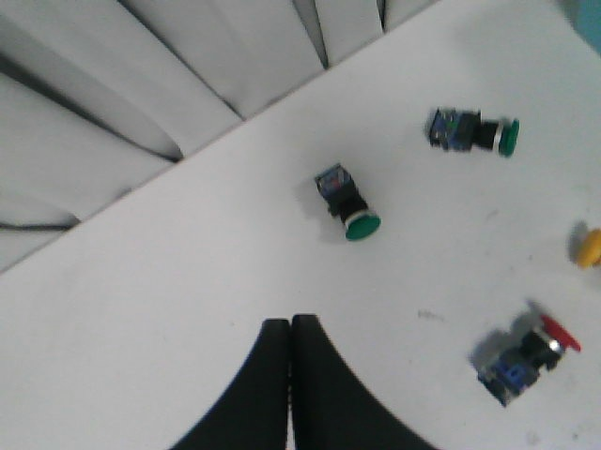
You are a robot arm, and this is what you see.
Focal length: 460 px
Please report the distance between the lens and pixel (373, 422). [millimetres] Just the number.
65

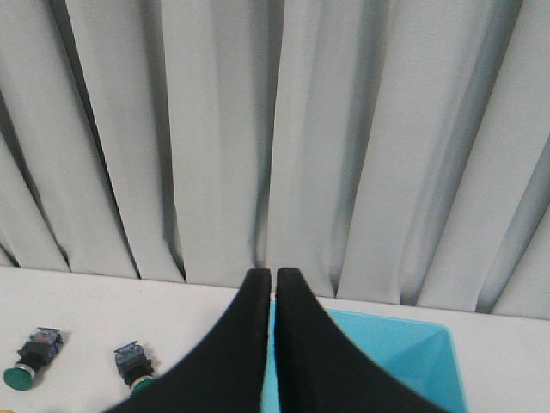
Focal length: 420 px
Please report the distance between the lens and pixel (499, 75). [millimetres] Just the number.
437

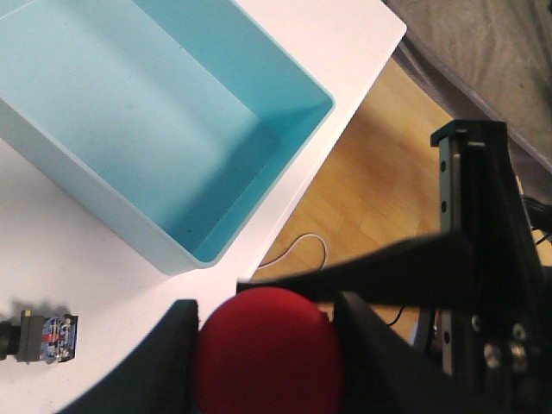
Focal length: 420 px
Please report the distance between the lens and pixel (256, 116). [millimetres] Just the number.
496

